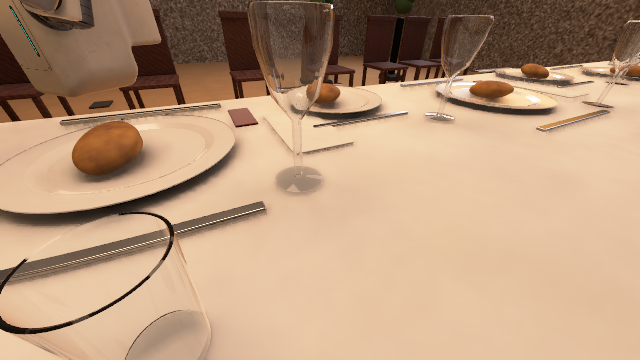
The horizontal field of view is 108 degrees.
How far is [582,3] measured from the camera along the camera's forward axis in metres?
3.76

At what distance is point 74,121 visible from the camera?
498mm

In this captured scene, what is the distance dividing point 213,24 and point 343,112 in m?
6.84

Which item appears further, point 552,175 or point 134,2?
point 134,2

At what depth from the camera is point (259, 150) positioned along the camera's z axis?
41.8 centimetres

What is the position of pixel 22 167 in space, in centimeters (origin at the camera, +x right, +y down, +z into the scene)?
(-42.3, -1.8, 33.4)

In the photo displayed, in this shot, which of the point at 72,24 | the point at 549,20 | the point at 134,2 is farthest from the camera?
the point at 549,20

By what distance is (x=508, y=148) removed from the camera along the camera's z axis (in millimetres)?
440

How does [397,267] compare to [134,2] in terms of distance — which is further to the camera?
[134,2]

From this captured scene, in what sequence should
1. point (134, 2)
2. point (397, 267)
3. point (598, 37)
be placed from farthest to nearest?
point (598, 37) → point (134, 2) → point (397, 267)

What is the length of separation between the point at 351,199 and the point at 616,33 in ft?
19.38

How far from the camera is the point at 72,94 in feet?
2.19

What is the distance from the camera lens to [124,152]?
1.086 ft

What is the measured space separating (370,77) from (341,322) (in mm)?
5174

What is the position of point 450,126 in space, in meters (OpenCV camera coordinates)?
(0.294, -0.121, 0.530)

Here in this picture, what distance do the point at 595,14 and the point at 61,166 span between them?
6.29 meters

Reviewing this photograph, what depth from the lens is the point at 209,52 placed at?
5964 millimetres

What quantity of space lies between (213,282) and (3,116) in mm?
4251

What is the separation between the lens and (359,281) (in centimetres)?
21.0

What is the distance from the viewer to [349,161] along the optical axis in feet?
1.28

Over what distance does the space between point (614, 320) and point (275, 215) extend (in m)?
0.31

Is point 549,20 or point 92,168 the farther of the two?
point 549,20

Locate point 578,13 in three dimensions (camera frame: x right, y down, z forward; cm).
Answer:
(420.9, -271.1, 382.4)
